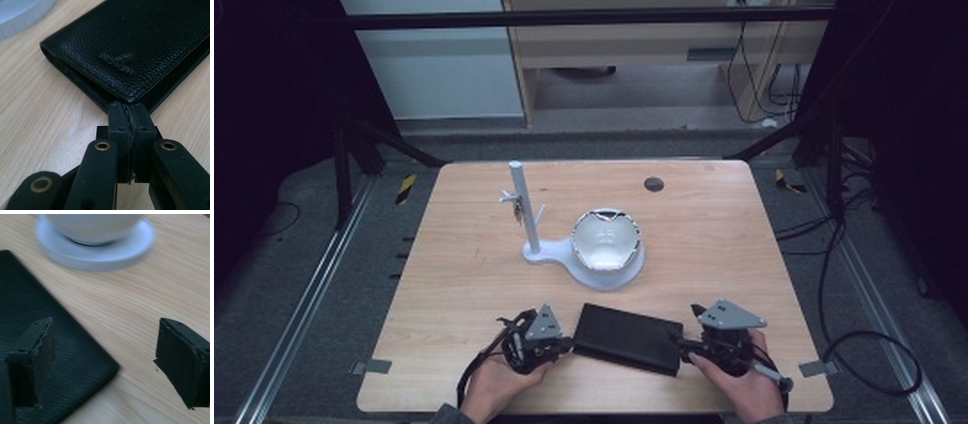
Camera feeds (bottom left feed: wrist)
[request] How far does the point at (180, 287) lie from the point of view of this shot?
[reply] Estimated at 22.9cm.
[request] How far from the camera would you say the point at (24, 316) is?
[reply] 16.3cm, roughly.
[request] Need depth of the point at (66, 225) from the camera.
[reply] 20.1cm or so.
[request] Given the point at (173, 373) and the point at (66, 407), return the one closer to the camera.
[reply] The point at (173, 373).
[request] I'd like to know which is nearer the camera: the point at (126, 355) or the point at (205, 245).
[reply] The point at (126, 355), by the look of it.
